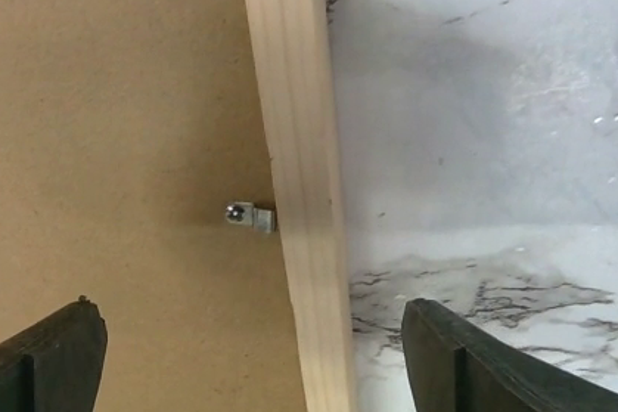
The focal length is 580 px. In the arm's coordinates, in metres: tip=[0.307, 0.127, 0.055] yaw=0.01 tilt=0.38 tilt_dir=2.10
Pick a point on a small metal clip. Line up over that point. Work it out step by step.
Small metal clip: pixel (247, 217)
Going straight down, the gripper lands at: (279, 241)
Offset right in the picture ~ -0.010 m
Offset up in the picture ~ 0.007 m
Picture right, in the arm's axes = (cos(yaw), sin(yaw)) = (cos(0.01), sin(0.01)) = (1.000, 0.010)
Picture up, in the arm's axes = (-sin(yaw), cos(yaw)) = (-0.010, 1.000)
Move = offset right * picture right + offset up * picture up = -0.010 * (1.000, 0.010) + 0.007 * (-0.010, 1.000) = (-0.010, 0.007) m
Goal = tip + move = (0.307, 0.127) + (-0.010, 0.007) = (0.297, 0.134) m
Distance to move = sqrt((-0.010)**2 + 0.007**2) = 0.012 m
Lined up already (within 0.02 m)? 0.012 < 0.02, so yes
